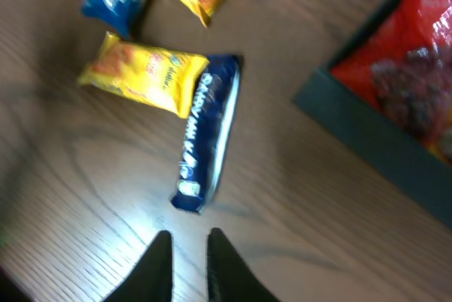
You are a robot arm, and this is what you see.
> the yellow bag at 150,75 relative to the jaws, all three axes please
left 3.7 centimetres / up 3.0 centimetres / forward 18.1 centimetres
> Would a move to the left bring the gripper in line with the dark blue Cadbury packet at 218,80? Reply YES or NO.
NO
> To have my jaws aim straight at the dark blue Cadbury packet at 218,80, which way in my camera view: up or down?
up
